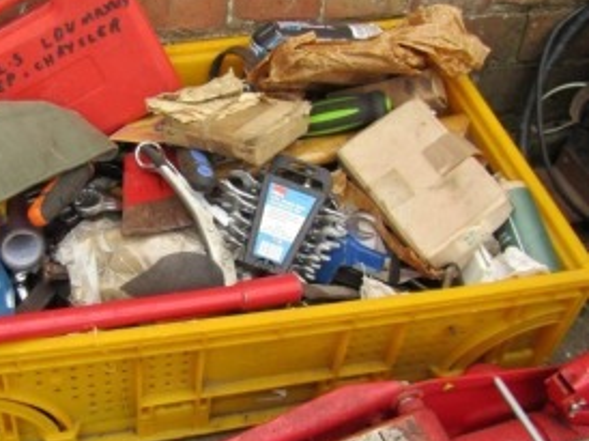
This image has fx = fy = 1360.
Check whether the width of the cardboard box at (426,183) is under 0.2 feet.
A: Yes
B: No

B

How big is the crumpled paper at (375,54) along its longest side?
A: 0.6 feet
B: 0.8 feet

B

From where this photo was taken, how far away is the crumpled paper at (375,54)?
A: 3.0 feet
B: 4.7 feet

B

